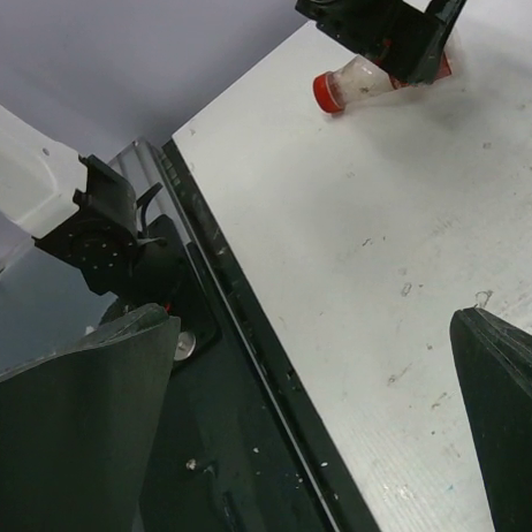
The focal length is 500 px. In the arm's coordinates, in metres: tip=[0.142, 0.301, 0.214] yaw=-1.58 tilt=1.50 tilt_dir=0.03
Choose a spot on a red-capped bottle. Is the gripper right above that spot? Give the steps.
Red-capped bottle: pixel (355, 84)
Going straight down, the gripper lands at: (476, 462)
Error right in the picture ≈ -0.049 m
Error up in the picture ≈ 0.351 m
Picture right, in the arm's axes = (cos(yaw), sin(yaw)) = (cos(-1.58), sin(-1.58)) = (-0.009, -1.000)
Picture up, in the arm's axes = (-sin(yaw), cos(yaw)) = (1.000, -0.009)
Move = error right × picture right + error up × picture up = -0.049 × (-0.009, -1.000) + 0.351 × (1.000, -0.009) = (0.351, 0.046) m
Target = tip + move = (0.142, 0.301) + (0.351, 0.046) = (0.493, 0.347) m
Length of the move = √(0.351² + 0.046²) = 0.354 m
Lined up (within 0.02 m)? 0.354 ≥ 0.02, so no
